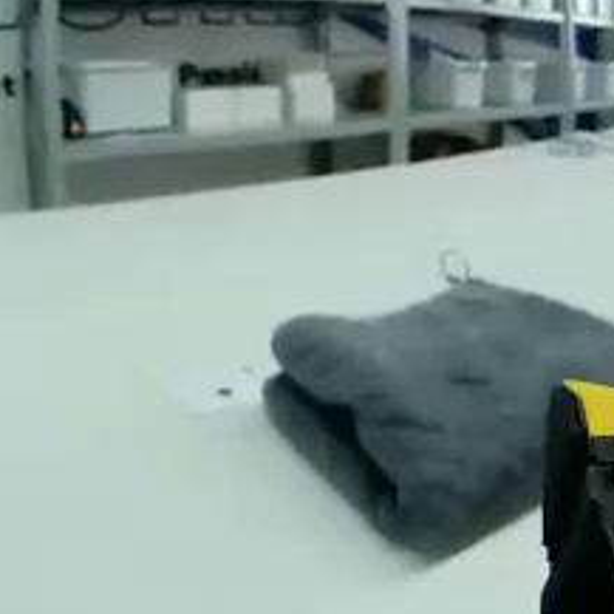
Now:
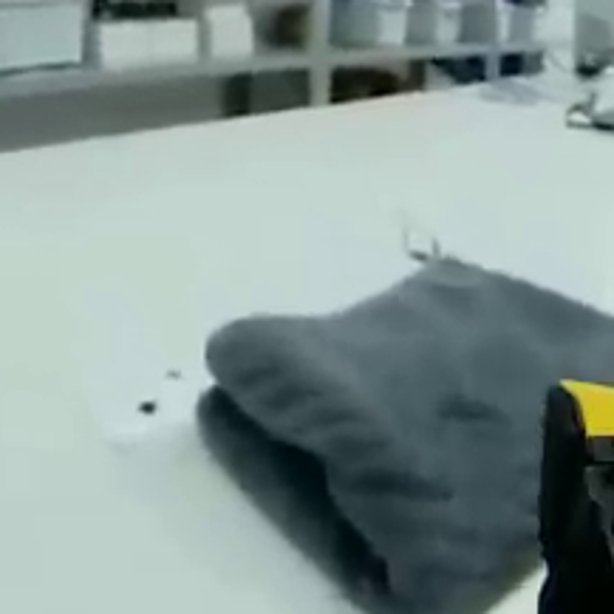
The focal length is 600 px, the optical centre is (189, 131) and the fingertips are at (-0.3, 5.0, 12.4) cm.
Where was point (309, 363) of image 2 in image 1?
[346, 341]
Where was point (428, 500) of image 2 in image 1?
[426, 431]
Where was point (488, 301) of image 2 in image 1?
[502, 309]
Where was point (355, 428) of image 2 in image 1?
[376, 384]
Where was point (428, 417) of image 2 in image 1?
[438, 382]
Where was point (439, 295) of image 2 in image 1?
[463, 306]
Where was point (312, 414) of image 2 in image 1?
[346, 376]
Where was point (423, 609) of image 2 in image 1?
[426, 523]
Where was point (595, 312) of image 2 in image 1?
[590, 317]
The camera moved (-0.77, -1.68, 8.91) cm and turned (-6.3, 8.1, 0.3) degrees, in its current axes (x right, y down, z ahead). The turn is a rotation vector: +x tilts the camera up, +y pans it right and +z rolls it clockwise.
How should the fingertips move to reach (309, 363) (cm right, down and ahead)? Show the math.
Match in image 1: (346, 341)
Lens distortion: significant, but it mostly cancels in the depth
Corrected for the turn = (346, 341) rotated by (6.3, -8.1, -0.3) degrees = (255, 264)
Shift in y = 264 − 363 = -99 px
Pixels from centre = 264 − 131 = 133 px
Depth = (focal length × move down − pixels from centre × move ahead) ÷ shift = (600 × (-1.68) − 133 × 8.91) ÷ (-99) = (-1008 − 1185.03) ÷ (-99) = -2193.03 ÷ (-99) = 22.2 cm
Right of the camera ≈ 4.8 cm
Down from the camera ≈ 9.2 cm
Offset = (right, down, depth) − fingertips = (4.8, 9.2, 22.2) − (-0.3, 5.0, 12.4) = (5.1, 4.2, 9.8) cm
Between the fingers? no
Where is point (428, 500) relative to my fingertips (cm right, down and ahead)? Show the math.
Match in image 1: (426, 431)
Lens distortion: too large to triangulate
Depth by eye ≈ 16.0 cm
Right of the camera ≈ 8.0 cm
Down from the camera ≈ 12.2 cm
Offset = (right, down, depth) − fingertips = (8.0, 12.2, 16.0) − (-0.3, 5.0, 12.4) = (8.3, 7.2, 3.6) cm
Between the fingers? no
